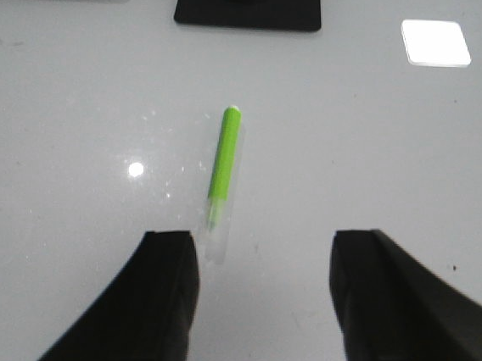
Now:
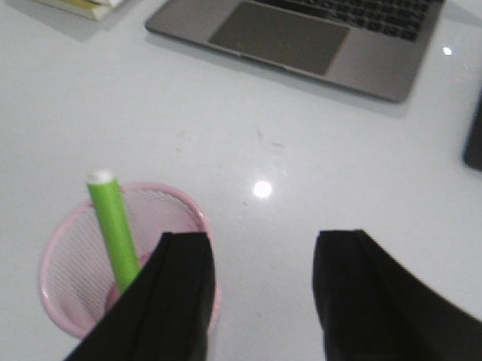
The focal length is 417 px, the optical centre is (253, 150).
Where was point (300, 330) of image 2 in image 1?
[53, 163]
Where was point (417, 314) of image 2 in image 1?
on the gripper
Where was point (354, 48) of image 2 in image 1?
out of view
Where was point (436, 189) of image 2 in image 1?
[155, 43]
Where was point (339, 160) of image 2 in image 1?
[75, 42]
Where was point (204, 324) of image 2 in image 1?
on the gripper
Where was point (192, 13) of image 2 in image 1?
out of view
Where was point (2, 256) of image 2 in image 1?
out of view
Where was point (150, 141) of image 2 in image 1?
out of view
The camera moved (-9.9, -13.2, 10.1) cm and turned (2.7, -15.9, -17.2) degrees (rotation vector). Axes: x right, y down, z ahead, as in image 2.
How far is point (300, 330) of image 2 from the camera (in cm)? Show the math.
Same point in image 1: (53, 163)
Lens distortion: small
Corrected for the turn = (53, 163) rotated by (-2.7, 15.9, 17.2) degrees = (182, 142)
Shift in y = 142 - 330 = -188 px
Pixels from centre = 142 - 150 = -8 px
Depth = (focal length * move down - pixels from centre * move ahead) / shift = (417 * (-13.2) - (-8) * 10.1) / (-188) = (-5504.4 - (-80.8)) / (-188) = -5423.6 / (-188) = 28.8 cm
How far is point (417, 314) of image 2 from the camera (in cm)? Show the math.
Same point in image 1: it moves with the camera, so can't triangulate
Estimated depth: about 7.4 cm
